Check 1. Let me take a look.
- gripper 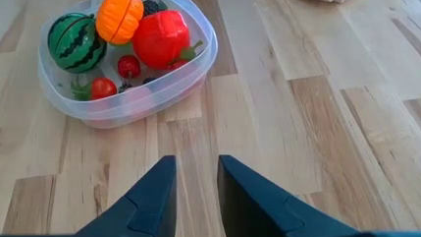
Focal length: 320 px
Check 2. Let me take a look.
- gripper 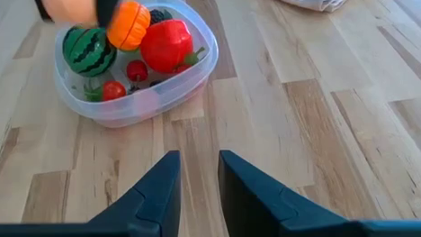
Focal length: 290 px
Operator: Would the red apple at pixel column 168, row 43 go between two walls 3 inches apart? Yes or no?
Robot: yes
